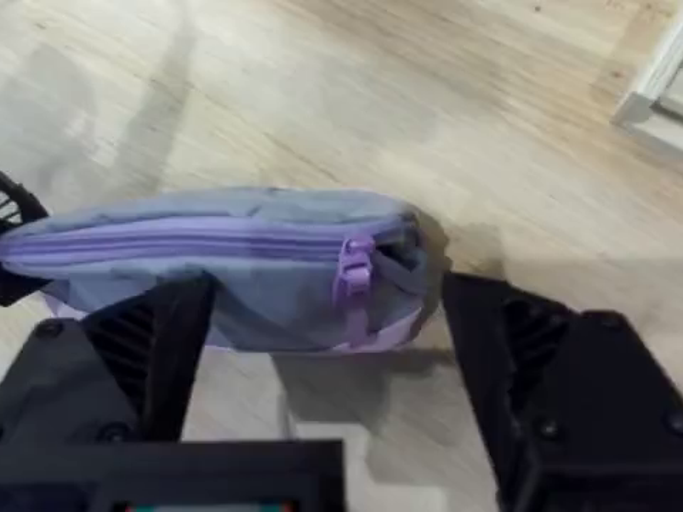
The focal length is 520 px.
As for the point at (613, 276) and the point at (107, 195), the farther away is the point at (107, 195).
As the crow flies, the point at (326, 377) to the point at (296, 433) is 35 mm.
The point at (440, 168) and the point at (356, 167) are 46 mm apart.
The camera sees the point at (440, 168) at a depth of 282 mm.
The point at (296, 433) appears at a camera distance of 289 mm.
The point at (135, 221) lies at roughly 224 mm from the camera.
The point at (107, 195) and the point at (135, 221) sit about 121 mm from each other.
